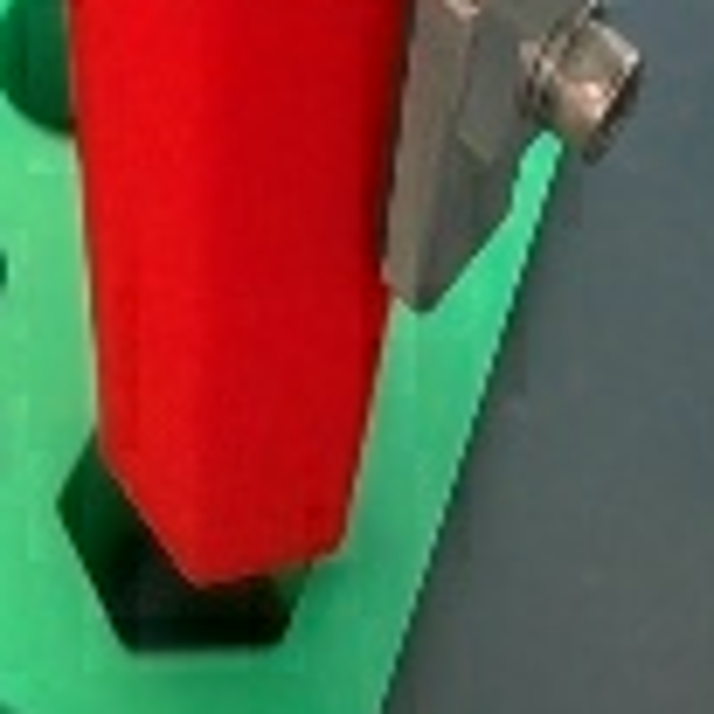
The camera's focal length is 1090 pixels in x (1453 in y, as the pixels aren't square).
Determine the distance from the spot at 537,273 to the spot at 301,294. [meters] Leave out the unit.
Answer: 0.174
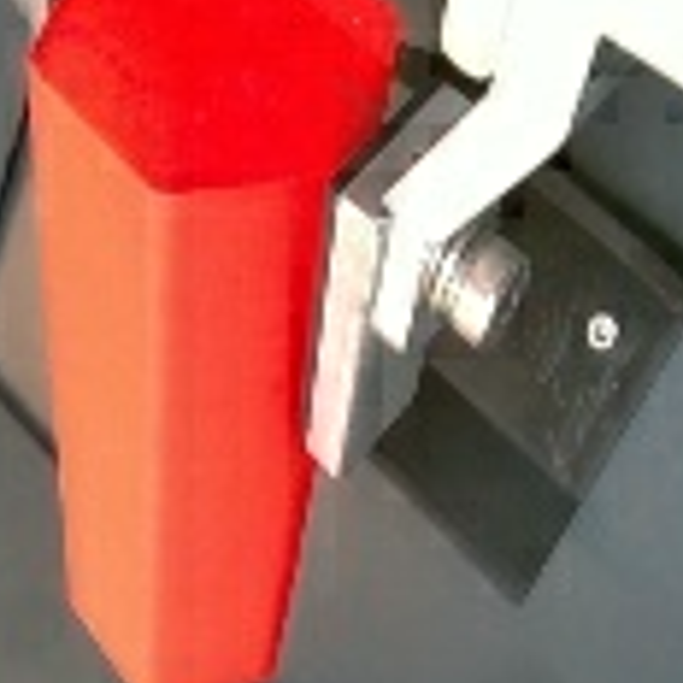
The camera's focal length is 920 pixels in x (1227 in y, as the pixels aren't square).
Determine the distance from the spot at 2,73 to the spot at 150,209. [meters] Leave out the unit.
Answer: 0.371
